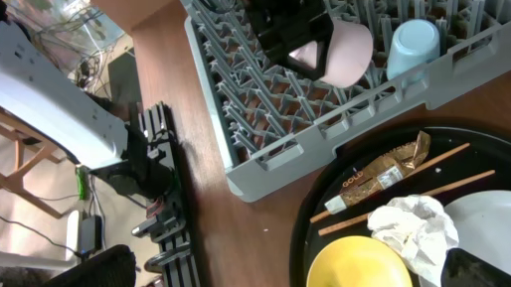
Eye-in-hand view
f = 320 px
Is the end effector offset to the right relative to the gold-brown wrapper? Reply YES or NO.
NO
Does the white tissue fall outside a 20 cm radius around the gripper's fingertips? Reply YES or NO.
YES
Judging by the image, which way, down or up, should the gold-brown wrapper go to reach the white tissue?
down
